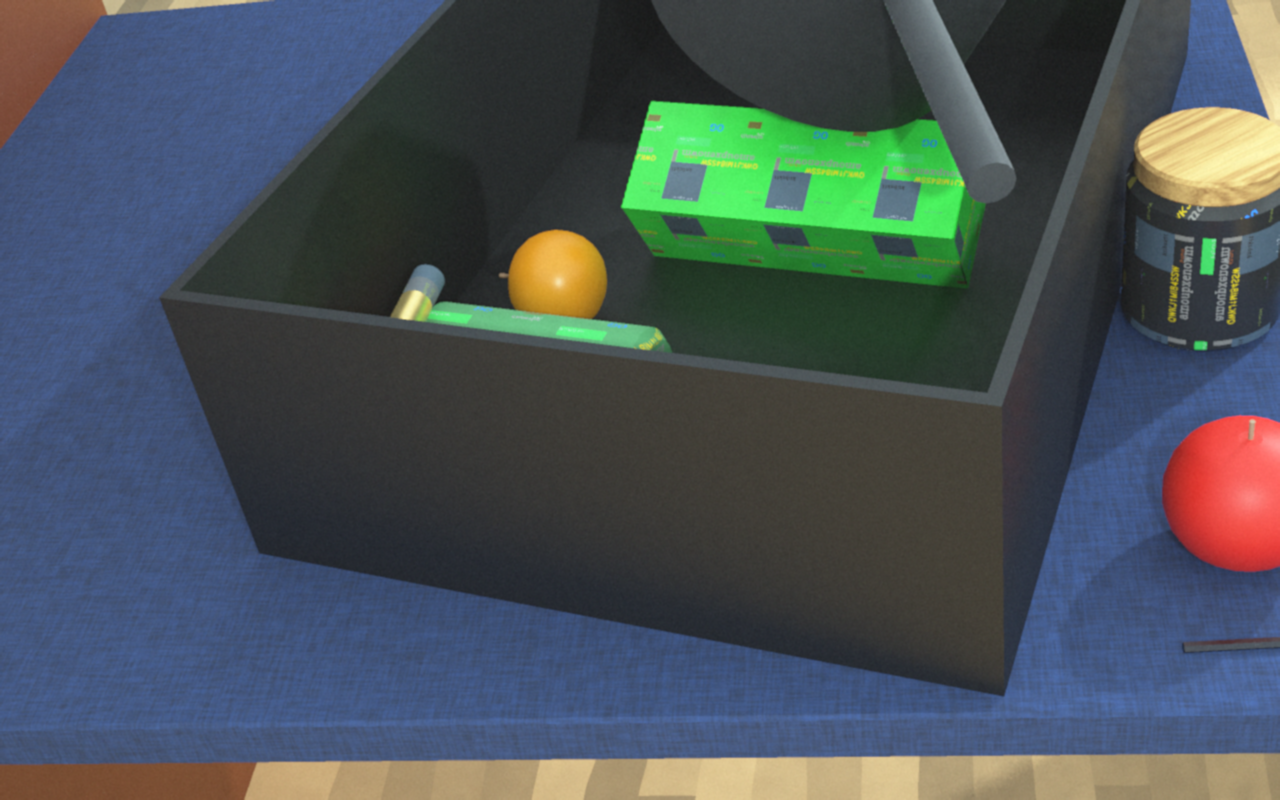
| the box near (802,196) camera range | 977 mm. |
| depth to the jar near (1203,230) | 872 mm. |
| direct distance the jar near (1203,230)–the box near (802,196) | 225 mm. |
